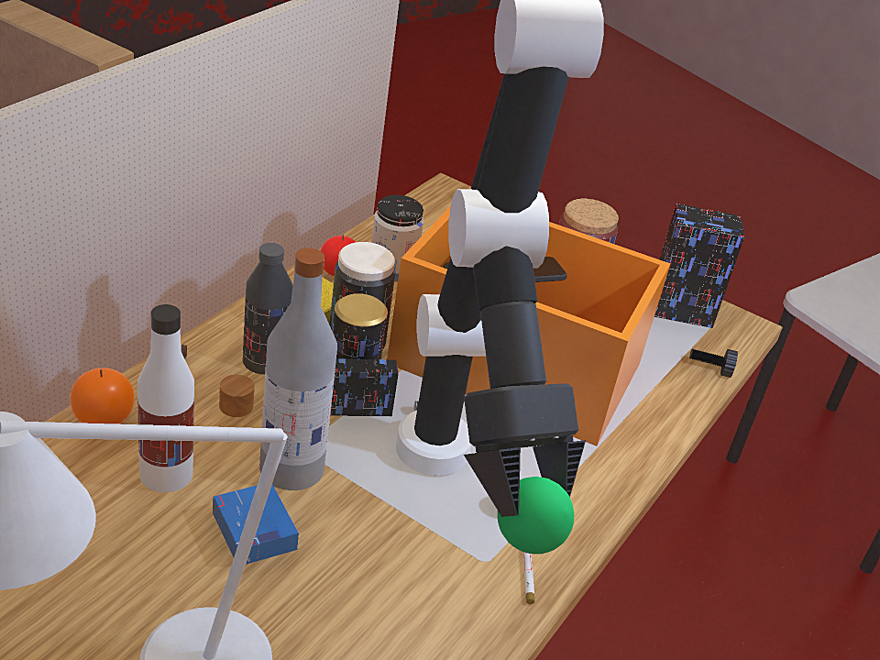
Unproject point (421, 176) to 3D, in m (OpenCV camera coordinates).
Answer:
(-0.057, -0.467, 3.535)

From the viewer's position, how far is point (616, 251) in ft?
5.06

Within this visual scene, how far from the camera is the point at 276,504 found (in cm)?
128.4

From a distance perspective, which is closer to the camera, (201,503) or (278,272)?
(201,503)

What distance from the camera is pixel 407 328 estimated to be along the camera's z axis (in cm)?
150.7

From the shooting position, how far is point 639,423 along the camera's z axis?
5.008 feet

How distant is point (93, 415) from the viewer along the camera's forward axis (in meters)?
1.34

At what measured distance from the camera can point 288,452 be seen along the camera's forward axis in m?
1.31

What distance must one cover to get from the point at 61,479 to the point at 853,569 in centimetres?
199.0

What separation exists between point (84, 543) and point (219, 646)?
28.8 cm

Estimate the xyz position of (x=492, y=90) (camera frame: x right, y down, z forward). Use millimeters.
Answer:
(186, -844, 4094)

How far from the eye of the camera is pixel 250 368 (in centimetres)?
150.1

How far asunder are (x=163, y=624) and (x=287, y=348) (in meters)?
0.30

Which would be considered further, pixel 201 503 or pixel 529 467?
pixel 529 467

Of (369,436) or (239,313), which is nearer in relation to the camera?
(369,436)

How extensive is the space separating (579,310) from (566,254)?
8.7 cm

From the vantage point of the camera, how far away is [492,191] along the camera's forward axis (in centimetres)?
100.8
